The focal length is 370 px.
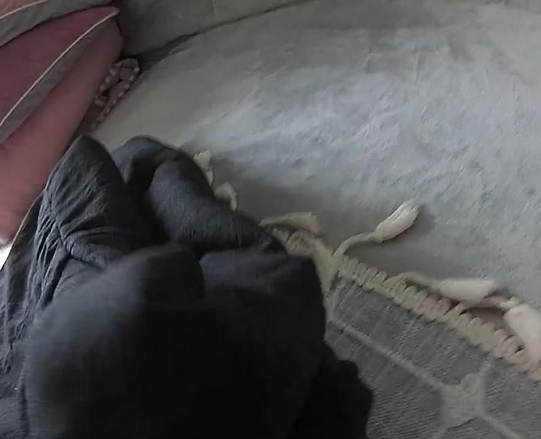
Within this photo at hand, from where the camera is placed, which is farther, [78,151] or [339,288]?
[78,151]

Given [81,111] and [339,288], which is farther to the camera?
[81,111]

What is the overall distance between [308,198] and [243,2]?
415mm

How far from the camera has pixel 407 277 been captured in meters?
0.137

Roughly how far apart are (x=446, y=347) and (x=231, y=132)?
0.796 ft

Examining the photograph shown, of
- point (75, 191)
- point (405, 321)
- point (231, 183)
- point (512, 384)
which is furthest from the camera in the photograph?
point (231, 183)

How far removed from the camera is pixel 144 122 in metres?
0.489

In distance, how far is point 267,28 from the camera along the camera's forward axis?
42.4cm

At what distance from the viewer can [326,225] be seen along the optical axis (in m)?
0.180

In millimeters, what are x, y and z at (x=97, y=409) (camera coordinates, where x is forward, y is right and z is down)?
(54, -30, 32)

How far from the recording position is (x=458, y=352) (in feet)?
0.349

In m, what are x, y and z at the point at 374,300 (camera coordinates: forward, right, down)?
(0.138, 0.040, 0.029)

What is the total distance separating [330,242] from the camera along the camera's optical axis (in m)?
0.171

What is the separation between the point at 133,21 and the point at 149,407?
824 mm

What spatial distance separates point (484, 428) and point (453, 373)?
21mm

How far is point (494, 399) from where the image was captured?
0.293 ft

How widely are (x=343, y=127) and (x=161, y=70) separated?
52.7cm

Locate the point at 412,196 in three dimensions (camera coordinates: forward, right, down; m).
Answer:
(0.164, 0.065, -0.013)

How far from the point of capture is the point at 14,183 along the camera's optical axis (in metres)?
0.647

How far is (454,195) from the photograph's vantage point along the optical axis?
0.151 meters

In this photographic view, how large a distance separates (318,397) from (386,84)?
0.208 m

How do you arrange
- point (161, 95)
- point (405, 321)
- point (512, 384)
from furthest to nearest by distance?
point (161, 95)
point (405, 321)
point (512, 384)

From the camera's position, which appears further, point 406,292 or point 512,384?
point 406,292
